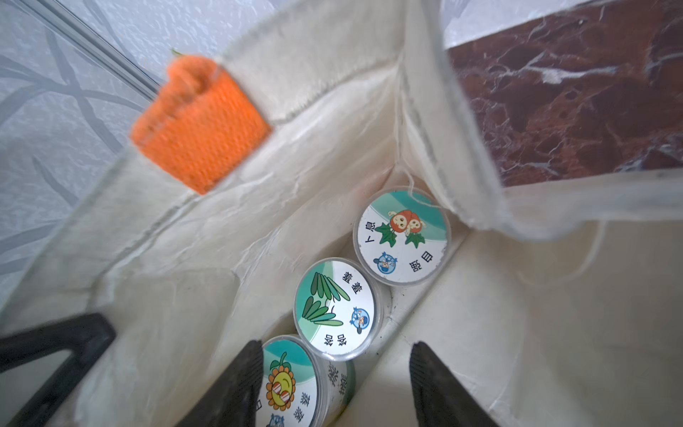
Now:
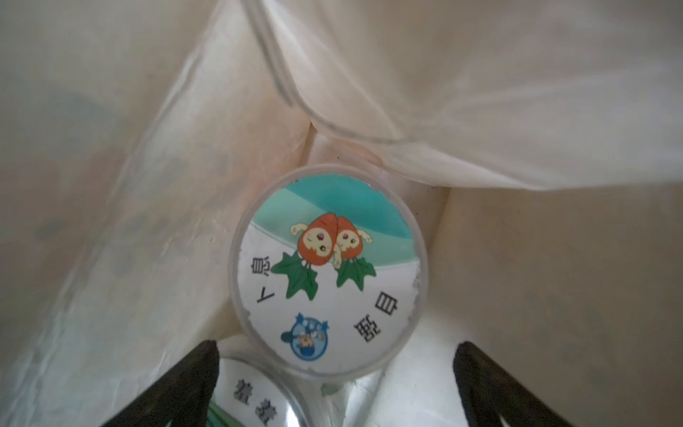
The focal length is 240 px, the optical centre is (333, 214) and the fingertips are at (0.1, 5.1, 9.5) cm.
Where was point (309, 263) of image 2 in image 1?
[394, 230]
